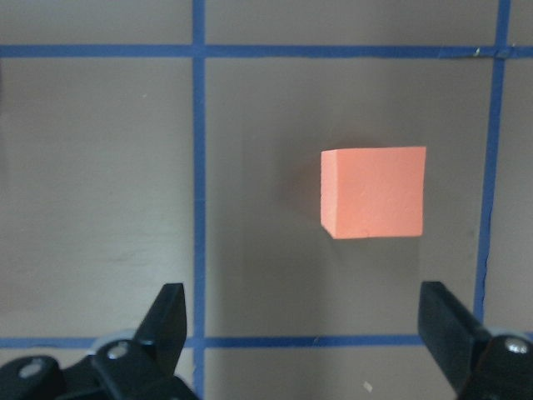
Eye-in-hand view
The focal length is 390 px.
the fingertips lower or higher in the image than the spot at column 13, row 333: higher
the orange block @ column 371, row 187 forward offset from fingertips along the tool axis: 4.4 in
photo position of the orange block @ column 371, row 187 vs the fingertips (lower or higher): higher
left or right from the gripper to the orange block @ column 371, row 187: right
